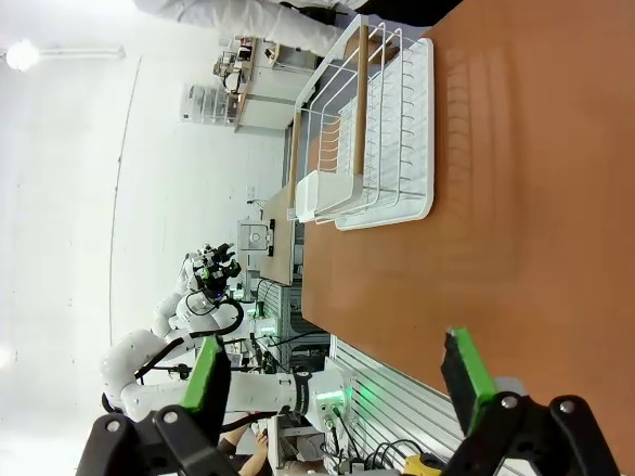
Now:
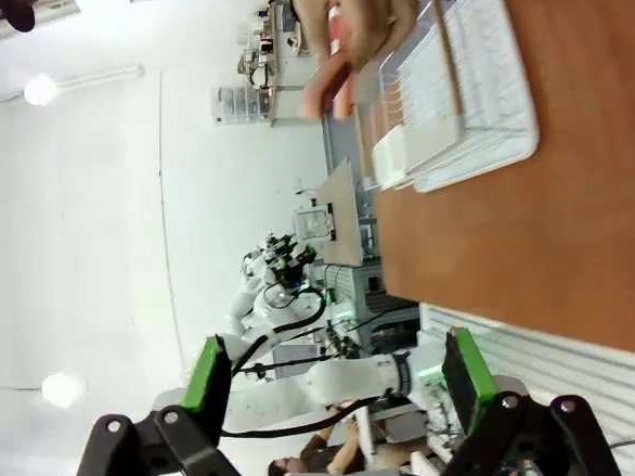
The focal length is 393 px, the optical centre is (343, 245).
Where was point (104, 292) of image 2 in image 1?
[46, 267]
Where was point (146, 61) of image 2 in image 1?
[128, 44]
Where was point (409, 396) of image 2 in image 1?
[305, 416]
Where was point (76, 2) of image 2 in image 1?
out of view
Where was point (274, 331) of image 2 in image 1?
[190, 335]
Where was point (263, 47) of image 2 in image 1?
[241, 53]
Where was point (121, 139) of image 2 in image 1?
[89, 118]
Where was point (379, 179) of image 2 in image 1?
[297, 213]
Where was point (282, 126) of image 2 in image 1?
[245, 133]
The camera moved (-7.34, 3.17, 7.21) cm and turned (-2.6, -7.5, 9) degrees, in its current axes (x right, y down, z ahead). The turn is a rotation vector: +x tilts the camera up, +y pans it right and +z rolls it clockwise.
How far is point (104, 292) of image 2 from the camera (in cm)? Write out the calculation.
In image 1: (46, 267)
Lens distortion: too large to triangulate
Depth by eye ≈ 475.4 cm
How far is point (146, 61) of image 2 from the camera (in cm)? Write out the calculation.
In image 1: (128, 44)
Lens distortion: too large to triangulate
Depth by eye ≈ 482.9 cm
